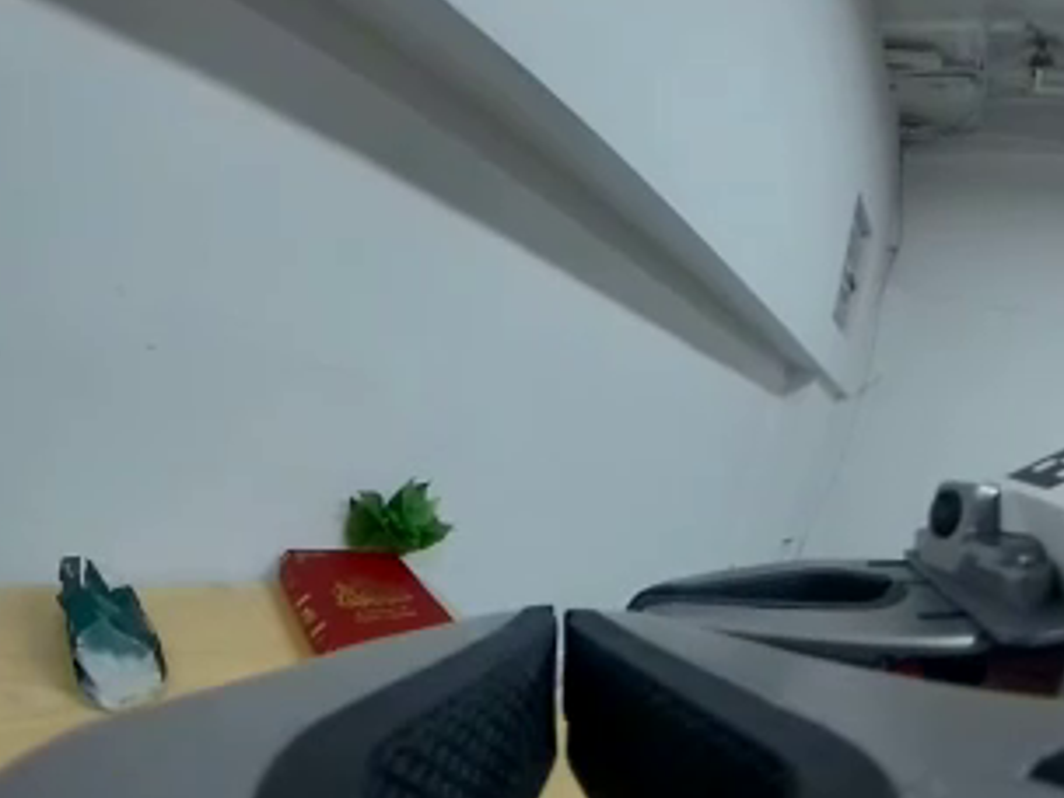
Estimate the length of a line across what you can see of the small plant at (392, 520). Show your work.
Actual size ≈ 14.2 cm
Edge pixels: (347, 530), (436, 511)
Size in the image = √((436 − 347)² + (530 − 511)²) = 91 px
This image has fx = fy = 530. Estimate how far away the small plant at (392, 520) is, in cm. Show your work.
Depth = focal length × actual size / size in the image = 530 × 14.2 / 91 = 82.7 cm
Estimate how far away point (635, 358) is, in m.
1.25
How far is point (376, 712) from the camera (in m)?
0.07
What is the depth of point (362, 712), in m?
0.07
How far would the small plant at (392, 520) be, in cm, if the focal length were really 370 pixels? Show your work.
Depth = focal length × actual size / size in the image = 370 × 14.2 / 91 = 57.7 cm
